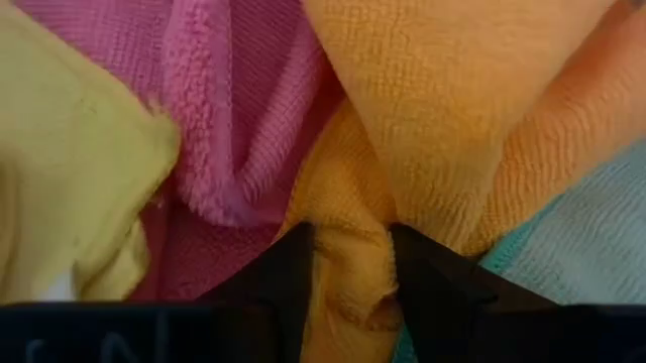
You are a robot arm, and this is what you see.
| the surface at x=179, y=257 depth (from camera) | 0.107 m. |
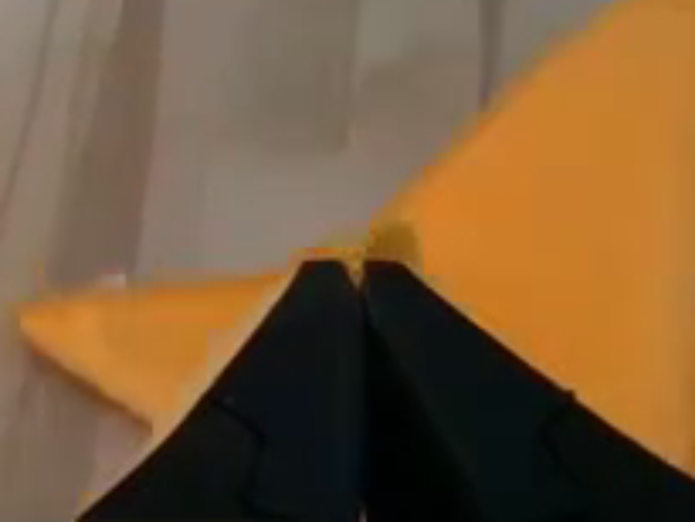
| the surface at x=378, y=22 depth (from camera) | 0.411 m. |
